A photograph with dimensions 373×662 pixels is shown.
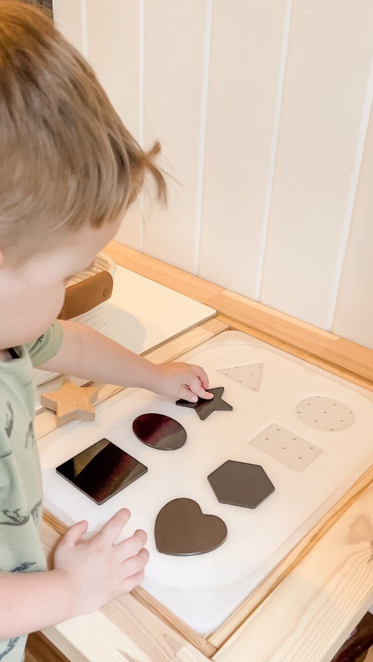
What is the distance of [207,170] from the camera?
3.01 ft

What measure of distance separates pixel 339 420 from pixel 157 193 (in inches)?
14.9

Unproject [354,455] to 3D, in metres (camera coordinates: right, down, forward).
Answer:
(0.18, 0.14, 0.65)

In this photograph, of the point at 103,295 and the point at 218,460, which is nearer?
the point at 218,460

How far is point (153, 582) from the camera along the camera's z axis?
1.66 ft

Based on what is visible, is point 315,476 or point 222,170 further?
point 222,170

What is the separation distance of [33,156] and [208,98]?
1.94ft

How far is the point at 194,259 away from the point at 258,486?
504 millimetres

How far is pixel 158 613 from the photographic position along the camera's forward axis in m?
0.48

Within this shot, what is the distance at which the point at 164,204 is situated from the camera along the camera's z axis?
52 centimetres

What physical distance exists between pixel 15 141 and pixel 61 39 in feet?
0.28

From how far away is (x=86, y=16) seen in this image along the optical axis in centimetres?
97

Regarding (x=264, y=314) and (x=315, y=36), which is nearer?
(x=315, y=36)

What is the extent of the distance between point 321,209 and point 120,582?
54cm

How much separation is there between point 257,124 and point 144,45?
0.81ft

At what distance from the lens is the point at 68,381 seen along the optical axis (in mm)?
710

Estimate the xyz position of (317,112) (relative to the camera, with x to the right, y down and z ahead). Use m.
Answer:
(0.17, -0.28, 0.75)

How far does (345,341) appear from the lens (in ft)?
2.79

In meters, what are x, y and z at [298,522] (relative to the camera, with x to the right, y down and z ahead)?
(0.11, 0.18, 0.56)

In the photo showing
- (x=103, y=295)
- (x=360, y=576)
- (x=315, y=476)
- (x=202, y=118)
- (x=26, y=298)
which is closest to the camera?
(x=26, y=298)

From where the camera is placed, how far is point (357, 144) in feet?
2.40

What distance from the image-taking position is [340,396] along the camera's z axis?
29.3 inches

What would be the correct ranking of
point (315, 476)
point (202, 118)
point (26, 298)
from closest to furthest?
point (26, 298) < point (315, 476) < point (202, 118)
